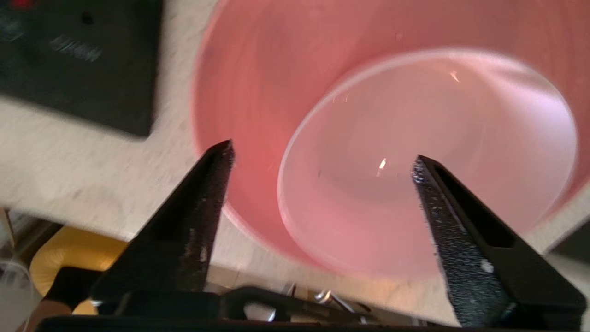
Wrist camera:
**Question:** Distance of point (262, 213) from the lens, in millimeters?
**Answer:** 206 mm

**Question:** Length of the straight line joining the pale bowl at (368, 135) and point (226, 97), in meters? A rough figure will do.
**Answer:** 0.09 m

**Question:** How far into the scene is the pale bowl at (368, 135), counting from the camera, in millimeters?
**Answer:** 180 mm

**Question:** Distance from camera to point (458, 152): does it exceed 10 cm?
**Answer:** yes

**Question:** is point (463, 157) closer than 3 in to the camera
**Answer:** no

